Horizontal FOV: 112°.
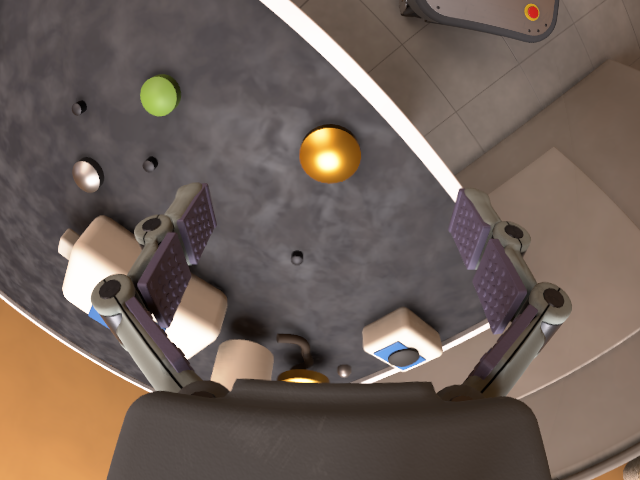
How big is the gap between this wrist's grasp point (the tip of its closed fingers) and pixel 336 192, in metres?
0.237

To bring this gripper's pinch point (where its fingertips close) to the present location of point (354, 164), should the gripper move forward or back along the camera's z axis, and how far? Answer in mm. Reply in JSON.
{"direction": "forward", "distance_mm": 193}

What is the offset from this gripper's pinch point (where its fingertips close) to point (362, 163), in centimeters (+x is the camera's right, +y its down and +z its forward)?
(4.0, -6.8, 20.9)

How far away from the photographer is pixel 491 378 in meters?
0.069

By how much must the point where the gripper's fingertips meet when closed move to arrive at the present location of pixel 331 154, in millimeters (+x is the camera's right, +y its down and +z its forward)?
(6, -70, 181)

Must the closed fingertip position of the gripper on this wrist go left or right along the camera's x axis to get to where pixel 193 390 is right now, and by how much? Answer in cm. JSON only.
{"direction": "left", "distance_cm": 3.3}

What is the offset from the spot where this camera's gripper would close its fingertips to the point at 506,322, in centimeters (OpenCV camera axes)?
(5.5, 4.2, -4.6)

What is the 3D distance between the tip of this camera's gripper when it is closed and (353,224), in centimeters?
26.4

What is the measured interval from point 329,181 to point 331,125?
0.061m

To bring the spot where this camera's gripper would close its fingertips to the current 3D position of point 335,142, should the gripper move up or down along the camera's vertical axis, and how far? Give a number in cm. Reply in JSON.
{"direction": "up", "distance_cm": 8.1}

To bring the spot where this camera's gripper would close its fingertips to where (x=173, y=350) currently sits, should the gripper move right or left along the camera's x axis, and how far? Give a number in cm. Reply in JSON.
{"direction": "left", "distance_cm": 4.1}

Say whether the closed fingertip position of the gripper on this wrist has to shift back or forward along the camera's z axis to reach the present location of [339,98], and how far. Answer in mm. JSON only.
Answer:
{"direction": "forward", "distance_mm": 164}

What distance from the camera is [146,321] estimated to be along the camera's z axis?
0.077 m

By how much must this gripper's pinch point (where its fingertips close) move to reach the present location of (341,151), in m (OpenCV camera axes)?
(0.016, -0.073, 0.179)

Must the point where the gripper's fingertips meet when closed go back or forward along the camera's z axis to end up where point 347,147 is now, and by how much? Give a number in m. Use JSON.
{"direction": "forward", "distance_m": 0.179}

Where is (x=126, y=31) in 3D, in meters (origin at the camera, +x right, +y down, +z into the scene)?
(-0.200, -0.215, 0.250)

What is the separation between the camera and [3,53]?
0.234 metres

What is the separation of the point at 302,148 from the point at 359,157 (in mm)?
59

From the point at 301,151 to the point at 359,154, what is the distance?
0.060 m

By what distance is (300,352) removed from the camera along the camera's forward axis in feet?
1.944
